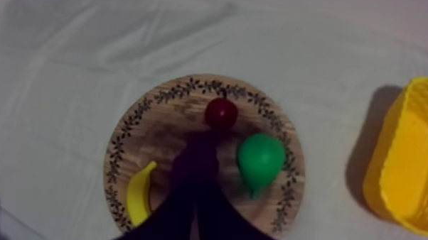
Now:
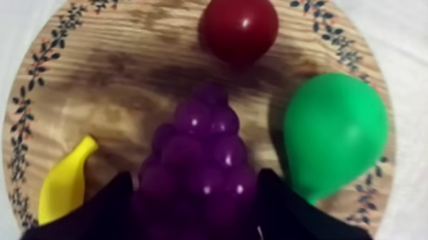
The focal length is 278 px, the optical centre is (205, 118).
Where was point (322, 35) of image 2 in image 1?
[262, 115]
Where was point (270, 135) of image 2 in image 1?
[236, 161]
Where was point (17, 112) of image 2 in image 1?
[114, 148]
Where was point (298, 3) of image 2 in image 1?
[251, 99]
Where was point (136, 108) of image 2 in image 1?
[176, 149]
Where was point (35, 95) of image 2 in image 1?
[125, 141]
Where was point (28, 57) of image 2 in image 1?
[121, 122]
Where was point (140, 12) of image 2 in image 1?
[178, 105]
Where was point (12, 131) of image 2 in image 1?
[110, 157]
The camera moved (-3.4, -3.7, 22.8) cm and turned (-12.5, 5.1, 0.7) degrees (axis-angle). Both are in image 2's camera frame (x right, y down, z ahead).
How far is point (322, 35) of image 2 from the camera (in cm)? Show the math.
Match in image 1: (262, 115)
Lens distortion: too large to triangulate
Depth ≈ 17.8 cm
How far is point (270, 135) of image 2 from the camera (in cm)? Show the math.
Match in image 1: (236, 161)
Lens distortion: small
Without the rotation = (236, 161) rotated by (12.5, -5.1, -0.7) degrees = (211, 100)
Parallax in x = 211 - 270 = -59 px
Pixels from centre = 211 - 205 = 6 px
Depth = (focal length · move right - pixels from centre · move ahead) / parallax = (278 · (-3.4) - 6 · 22.8) / (-59) = (-945.2 - 136.8) / (-59) = -1082 / (-59) = 18.3 cm
